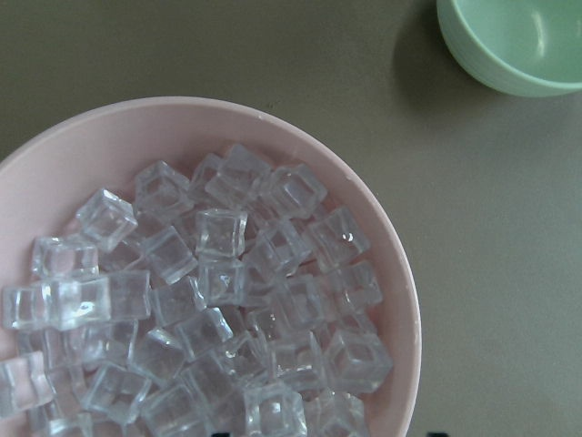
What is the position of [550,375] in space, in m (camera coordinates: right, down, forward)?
(0.172, 0.105, 0.279)

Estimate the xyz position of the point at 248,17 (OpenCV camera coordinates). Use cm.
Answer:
(-3.0, -14.0, 29.4)

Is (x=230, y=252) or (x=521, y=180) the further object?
(x=521, y=180)

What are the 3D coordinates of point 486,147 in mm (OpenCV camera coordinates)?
(137, -49, 296)

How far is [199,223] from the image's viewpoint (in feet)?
0.704

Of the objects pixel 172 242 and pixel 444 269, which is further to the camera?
pixel 444 269

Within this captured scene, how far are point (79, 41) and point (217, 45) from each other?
9.2 centimetres

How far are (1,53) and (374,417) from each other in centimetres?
31.5

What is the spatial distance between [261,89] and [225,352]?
0.173m

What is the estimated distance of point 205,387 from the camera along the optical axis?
0.214 meters

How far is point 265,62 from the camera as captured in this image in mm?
291

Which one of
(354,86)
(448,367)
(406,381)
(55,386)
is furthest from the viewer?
(354,86)

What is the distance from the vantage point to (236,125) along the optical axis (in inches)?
7.38

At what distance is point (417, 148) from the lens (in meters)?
0.292

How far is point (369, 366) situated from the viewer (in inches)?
7.55

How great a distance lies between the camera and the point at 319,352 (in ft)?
0.679

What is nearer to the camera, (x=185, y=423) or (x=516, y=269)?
(x=185, y=423)

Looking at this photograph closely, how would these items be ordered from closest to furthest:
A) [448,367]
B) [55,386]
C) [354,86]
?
[55,386] → [448,367] → [354,86]

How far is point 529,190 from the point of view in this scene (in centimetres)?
29.5

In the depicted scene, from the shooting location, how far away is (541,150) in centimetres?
30.0

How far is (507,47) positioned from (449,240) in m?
0.145

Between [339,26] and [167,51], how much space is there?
0.398ft

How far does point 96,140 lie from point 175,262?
0.232 ft
